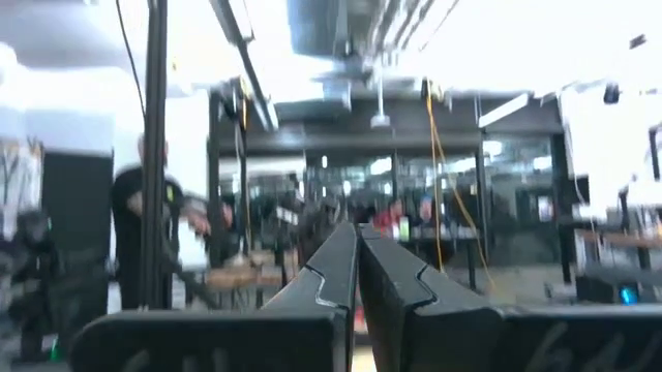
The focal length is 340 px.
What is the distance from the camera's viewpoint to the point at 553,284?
4107mm

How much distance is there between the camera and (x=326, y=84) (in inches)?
149.52

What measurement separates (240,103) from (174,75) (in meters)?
0.74

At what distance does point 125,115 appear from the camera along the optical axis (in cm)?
327.2

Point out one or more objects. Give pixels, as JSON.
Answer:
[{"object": "person", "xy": [130, 231]}]

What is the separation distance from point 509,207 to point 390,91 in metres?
2.27

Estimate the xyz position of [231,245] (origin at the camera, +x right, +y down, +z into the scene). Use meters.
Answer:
(-0.601, 0.378, 2.072)

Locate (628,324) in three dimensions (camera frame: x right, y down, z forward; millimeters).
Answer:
(32, 15, 36)

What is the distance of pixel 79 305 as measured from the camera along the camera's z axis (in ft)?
7.60

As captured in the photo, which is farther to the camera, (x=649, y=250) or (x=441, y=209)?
(x=441, y=209)

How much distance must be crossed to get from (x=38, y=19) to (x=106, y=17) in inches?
20.55

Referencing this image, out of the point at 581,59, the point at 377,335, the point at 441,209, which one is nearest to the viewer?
the point at 377,335

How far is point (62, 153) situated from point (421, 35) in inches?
123.21

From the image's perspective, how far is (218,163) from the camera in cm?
388.0

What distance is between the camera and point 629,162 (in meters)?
3.57

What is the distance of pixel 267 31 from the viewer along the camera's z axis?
111.42 inches

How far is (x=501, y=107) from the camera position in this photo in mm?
4641

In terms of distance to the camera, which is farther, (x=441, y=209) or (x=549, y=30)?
(x=441, y=209)
